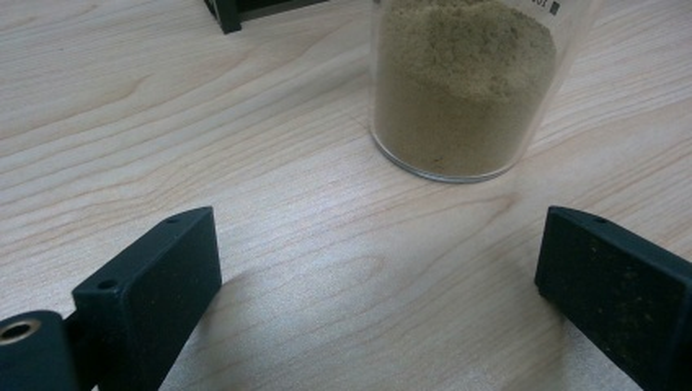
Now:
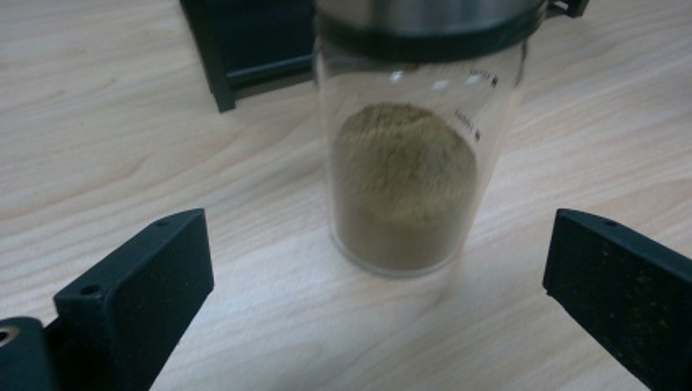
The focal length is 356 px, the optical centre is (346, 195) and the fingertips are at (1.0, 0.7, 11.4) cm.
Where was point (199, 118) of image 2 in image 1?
[201, 39]
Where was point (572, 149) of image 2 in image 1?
[624, 56]
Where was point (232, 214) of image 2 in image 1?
[253, 129]
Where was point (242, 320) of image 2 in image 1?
[285, 234]
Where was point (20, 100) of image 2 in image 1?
out of view
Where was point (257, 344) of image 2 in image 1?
[306, 259]
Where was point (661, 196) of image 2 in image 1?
out of view
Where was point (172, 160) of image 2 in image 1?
[175, 81]
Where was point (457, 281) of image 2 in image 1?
[526, 184]
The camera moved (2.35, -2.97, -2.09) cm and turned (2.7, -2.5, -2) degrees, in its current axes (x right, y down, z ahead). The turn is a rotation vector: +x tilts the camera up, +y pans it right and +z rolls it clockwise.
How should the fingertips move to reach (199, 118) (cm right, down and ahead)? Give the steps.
Match in image 1: (201, 39)
Lens distortion: small
Corrected for the turn = (201, 39) rotated by (-2.7, 2.5, 2) degrees = (226, 56)
Shift in y = 56 - 118 = -62 px
Pixels from centre = 56 - 195 = -139 px
Depth = (focal length * move down - pixels from centre * move ahead) / shift = (356 * (-2.97) - (-139) * (-2.09)) / (-62) = (-1057.32 - 290.51) / (-62) = -1347.83 / (-62) = 21.7 cm
Right of the camera = (x - centre x) * depth / focal length = (199 - 346) * 21.7 / 356 = -9.0 cm
Down from the camera = (y - centre y) * depth / focal length = (118 - 195) * 21.7 / 356 = -4.7 cm
Offset = (right, down, depth) - fingertips = (-9.0, -4.7, 21.7) - (1.0, 0.7, 11.4) = (-10.0, -5.4, 10.3) cm
Would the fingertips close on that exact spot? no
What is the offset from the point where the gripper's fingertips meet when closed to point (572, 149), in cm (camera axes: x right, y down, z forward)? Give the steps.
Match in image 1: (624, 56)
Lens distortion: small
Corrected for the turn = (624, 56) rotated by (-2.7, 2.5, 2) degrees = (649, 81)
Shift in x = 649 - 572 = 77 px
Pixels from centre = 649 - 346 = 303 px
Depth = (focal length * move right - pixels from centre * move ahead) / shift = (356 * 2.35 - 303 * (-2.09)) / 77 = (836.6 - (-633.27)) / 77 = 1469.87 / 77 = 19.1 cm
Right of the camera ≈ 12.3 cm
Down from the camera ≈ -2.5 cm
Offset = (right, down, depth) - fingertips = (12.3, -2.5, 19.1) - (1.0, 0.7, 11.4) = (11.3, -3.2, 7.7) cm
Would the fingertips close on that exact spot? no
